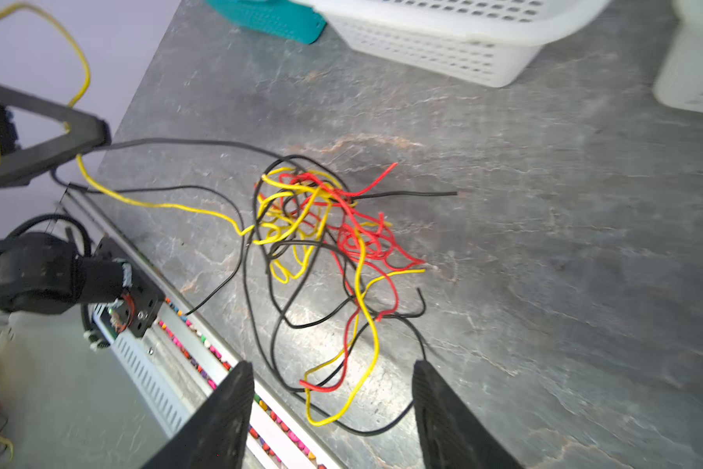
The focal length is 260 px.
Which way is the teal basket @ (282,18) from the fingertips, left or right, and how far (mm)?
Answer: left by 57
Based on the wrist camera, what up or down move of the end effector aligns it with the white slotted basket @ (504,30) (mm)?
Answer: up by 116
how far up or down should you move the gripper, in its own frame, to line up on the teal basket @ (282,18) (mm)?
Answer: up by 155
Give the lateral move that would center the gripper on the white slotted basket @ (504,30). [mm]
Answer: right by 112
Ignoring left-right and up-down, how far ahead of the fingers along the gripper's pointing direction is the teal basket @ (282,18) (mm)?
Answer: 339
